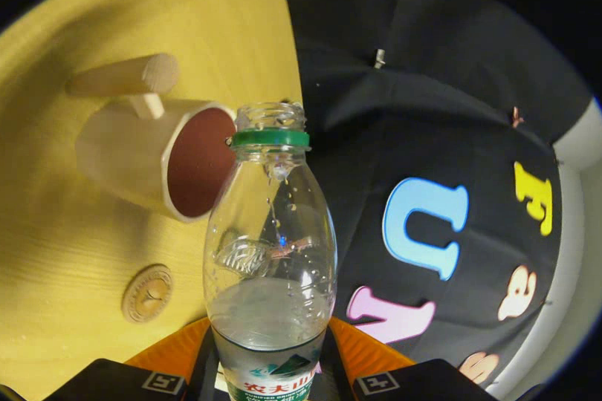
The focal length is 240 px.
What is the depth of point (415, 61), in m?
0.61
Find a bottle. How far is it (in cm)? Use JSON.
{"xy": [271, 238], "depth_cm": 9.1}
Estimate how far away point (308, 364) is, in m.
0.10
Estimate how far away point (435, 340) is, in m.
0.53
